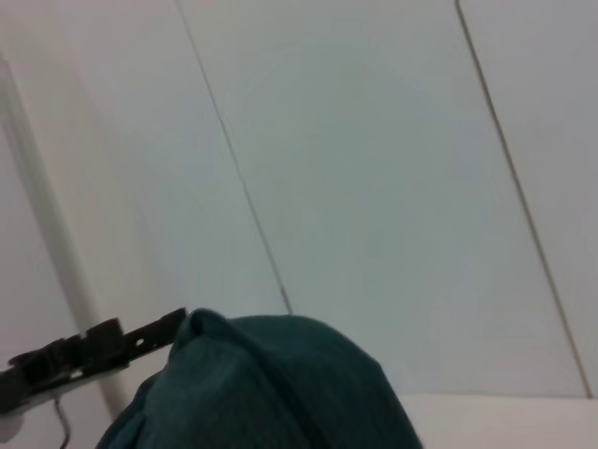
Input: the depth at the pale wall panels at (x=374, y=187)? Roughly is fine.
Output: 0.6 m.
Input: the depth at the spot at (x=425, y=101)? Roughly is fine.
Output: 0.5 m.
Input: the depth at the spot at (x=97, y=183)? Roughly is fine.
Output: 1.1 m.
